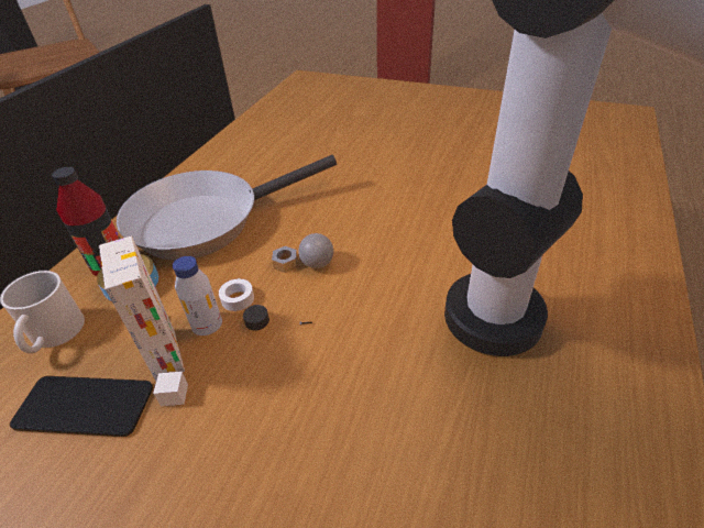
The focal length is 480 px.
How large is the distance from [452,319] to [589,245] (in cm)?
31.5

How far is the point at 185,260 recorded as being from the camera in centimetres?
62.5

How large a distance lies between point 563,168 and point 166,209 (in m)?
0.72

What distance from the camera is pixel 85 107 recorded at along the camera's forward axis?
1.11m

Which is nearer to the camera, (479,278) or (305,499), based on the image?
(305,499)

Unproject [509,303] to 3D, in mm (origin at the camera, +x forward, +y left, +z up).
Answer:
(603, -200, -50)

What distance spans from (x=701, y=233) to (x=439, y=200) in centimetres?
139.7

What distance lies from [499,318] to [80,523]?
53.4 centimetres

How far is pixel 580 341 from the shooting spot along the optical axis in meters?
0.65

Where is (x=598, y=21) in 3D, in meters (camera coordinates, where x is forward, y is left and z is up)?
(0.384, -0.200, 0.196)

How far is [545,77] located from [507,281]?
246 mm

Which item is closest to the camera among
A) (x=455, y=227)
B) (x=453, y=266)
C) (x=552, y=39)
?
(x=552, y=39)

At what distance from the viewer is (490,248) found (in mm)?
540

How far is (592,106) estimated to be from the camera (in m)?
1.18

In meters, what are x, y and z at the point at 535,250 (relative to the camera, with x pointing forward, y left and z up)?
(0.500, -0.193, 0.014)

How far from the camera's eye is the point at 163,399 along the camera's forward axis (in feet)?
1.94

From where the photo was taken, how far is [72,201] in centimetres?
69.6

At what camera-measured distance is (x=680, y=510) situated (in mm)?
484

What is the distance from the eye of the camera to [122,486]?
52.6 cm

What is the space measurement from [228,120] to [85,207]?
3.343 feet

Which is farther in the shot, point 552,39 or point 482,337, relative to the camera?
point 482,337

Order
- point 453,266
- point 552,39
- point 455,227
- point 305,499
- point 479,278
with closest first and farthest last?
point 552,39
point 305,499
point 455,227
point 479,278
point 453,266
